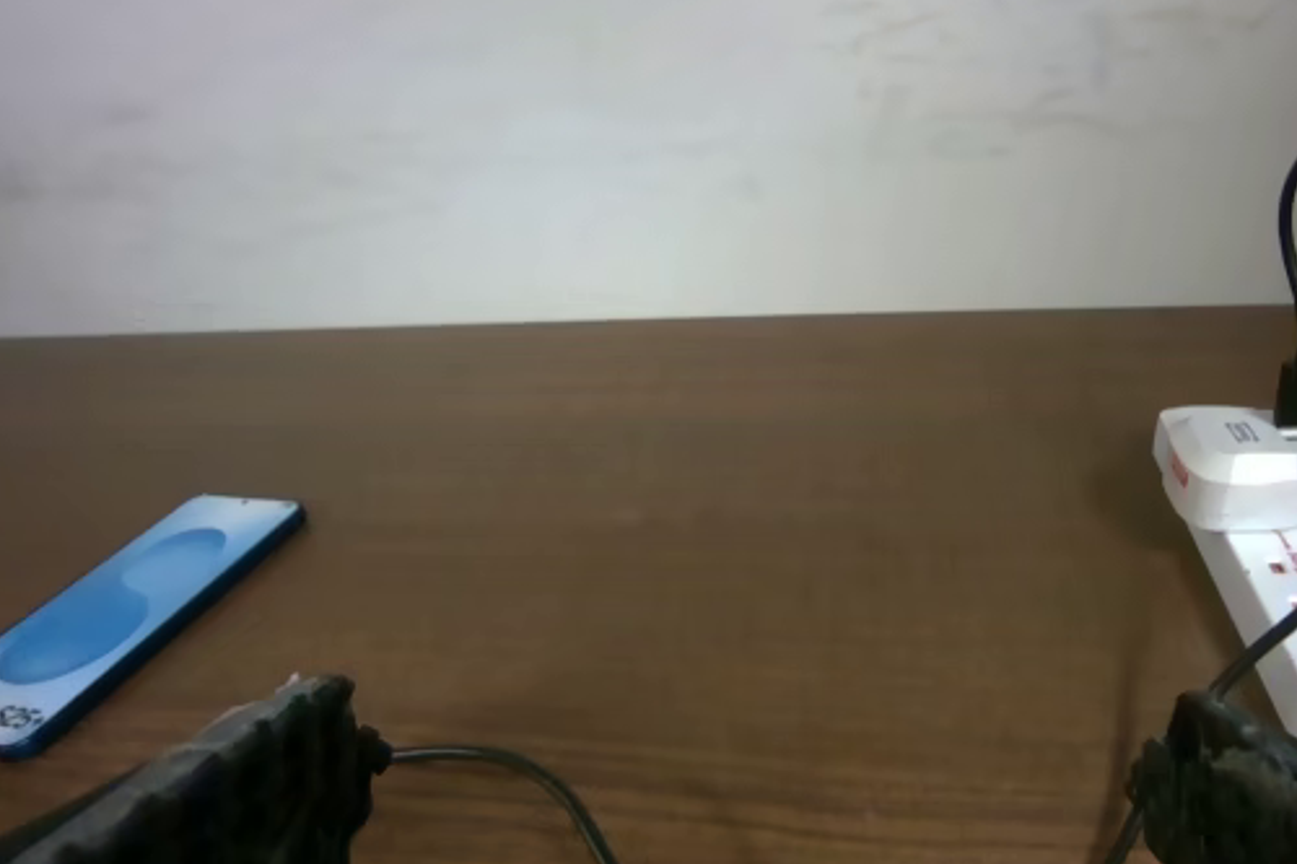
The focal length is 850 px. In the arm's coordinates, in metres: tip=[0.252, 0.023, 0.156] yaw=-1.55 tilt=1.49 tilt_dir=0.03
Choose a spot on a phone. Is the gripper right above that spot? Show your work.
Phone: at (32, 681)
Where the gripper would land: below the image
Offset right in the image ≈ -0.314 m
Offset up in the image ≈ 0.176 m
Image right, in the arm's axes = (cos(yaw), sin(yaw)) = (cos(-1.55), sin(-1.55)) = (0.021, -1.000)
Image up, in the arm's axes = (-sin(yaw), cos(yaw)) = (1.000, 0.021)
Move = offset right · image right + offset up · image up = -0.314 · (0.021, -1.000) + 0.176 · (1.000, 0.021) = (0.169, 0.318) m
New position = tip + move = (0.252, 0.023) + (0.169, 0.318) = (0.421, 0.341) m
Length of the move = √(0.169² + 0.318²) = 0.360 m
Lined up (within 0.02 m)? 0.360 ≥ 0.02, so no
